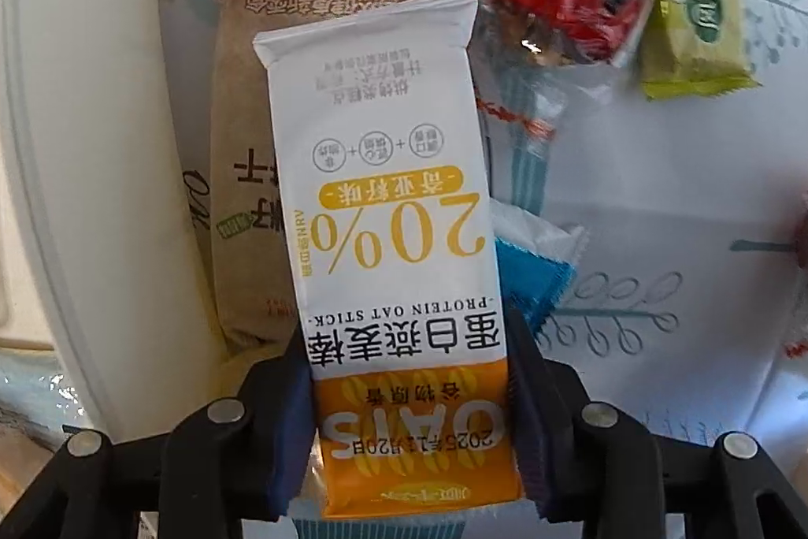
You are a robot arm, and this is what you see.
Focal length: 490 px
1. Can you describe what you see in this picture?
My black gripper is around an upside-down white and orange snack packet, with a brown packet and other colourful wrapped items on a pale surface with a leafy pattern behind it.
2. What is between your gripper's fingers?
A white and orange oat stick packet
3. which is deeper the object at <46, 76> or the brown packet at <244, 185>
brown packet
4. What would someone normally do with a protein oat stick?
Eat it as a snack
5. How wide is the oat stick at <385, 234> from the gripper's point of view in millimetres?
40
